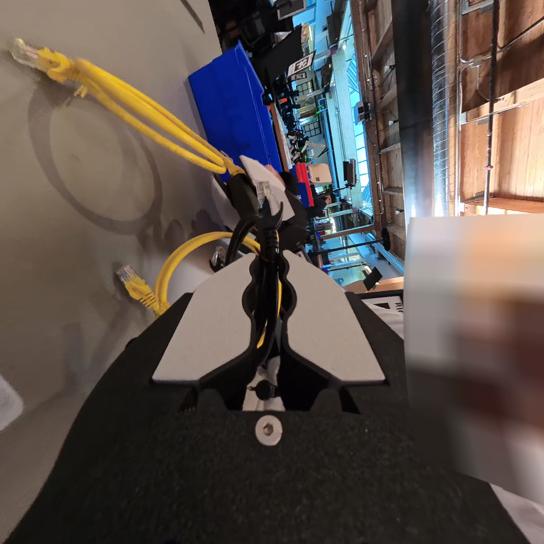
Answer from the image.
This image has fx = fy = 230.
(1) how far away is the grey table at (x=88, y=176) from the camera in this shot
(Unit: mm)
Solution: The depth is 181 millimeters.
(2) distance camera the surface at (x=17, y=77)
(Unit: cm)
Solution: The depth is 14.7 centimeters.
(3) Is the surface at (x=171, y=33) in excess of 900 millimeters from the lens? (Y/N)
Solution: N.
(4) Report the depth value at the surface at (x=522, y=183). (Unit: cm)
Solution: The depth is 295.1 centimeters.
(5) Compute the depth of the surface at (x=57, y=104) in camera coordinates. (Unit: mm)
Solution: 168 millimeters.
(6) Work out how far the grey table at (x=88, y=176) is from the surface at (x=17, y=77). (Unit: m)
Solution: About 0.063 meters apart.
